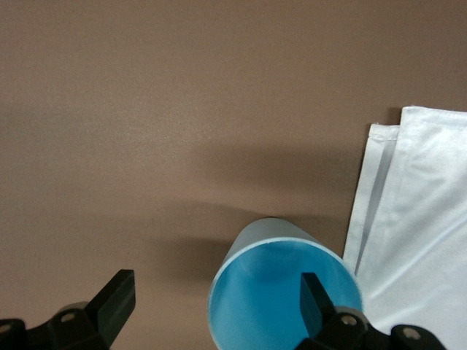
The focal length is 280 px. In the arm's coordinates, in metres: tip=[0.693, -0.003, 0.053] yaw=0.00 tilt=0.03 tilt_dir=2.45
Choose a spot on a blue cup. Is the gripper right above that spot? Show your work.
Blue cup: pixel (281, 292)
Where the gripper would land: (217, 284)
Error right in the picture ≈ 0.042 m
Error up in the picture ≈ -0.026 m
Picture right, in the arm's axes = (cos(yaw), sin(yaw)) = (cos(0.00), sin(0.00)) = (1.000, 0.000)
Picture up, in the arm's axes = (-sin(yaw), cos(yaw)) = (0.000, 1.000)
Move = error right * picture right + error up * picture up = 0.042 * (1.000, 0.000) + (-0.026) * (0.000, 1.000) = (0.042, -0.026) m
Target = tip + move = (0.693, -0.003) + (0.042, -0.026) = (0.735, -0.029) m
Distance to move = sqrt(0.042^2 + (-0.026)^2) = 0.049 m
Lined up (within 0.02 m)? 0.049 >= 0.02, so no
